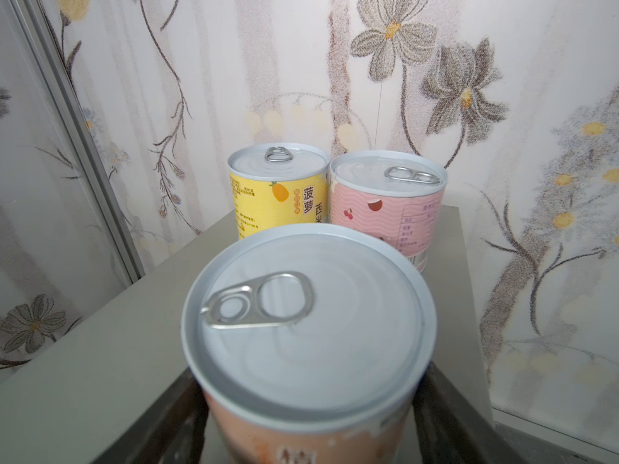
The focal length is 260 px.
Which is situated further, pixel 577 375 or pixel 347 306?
pixel 577 375

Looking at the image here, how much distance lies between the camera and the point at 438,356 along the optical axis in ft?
0.44

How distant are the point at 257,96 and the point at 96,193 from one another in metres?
0.47

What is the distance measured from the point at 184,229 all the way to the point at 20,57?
38.8 cm

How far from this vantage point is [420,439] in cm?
8.4

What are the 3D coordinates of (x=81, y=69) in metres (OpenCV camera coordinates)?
(-0.425, -0.283, 0.477)

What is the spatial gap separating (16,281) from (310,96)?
0.65m

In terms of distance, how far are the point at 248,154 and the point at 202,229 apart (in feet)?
1.34

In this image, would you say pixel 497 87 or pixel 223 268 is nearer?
pixel 223 268

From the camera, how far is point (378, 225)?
0.15 m

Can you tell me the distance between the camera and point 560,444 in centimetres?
40.8

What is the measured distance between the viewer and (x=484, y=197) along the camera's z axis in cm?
33.5

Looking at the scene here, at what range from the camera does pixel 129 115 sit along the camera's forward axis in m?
0.49

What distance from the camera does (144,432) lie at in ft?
0.22

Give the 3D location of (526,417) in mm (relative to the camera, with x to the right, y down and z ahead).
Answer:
(365, 293, 451)

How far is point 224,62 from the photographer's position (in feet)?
1.25

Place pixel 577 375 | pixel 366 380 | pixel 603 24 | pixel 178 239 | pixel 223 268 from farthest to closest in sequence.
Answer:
pixel 178 239 → pixel 577 375 → pixel 603 24 → pixel 223 268 → pixel 366 380
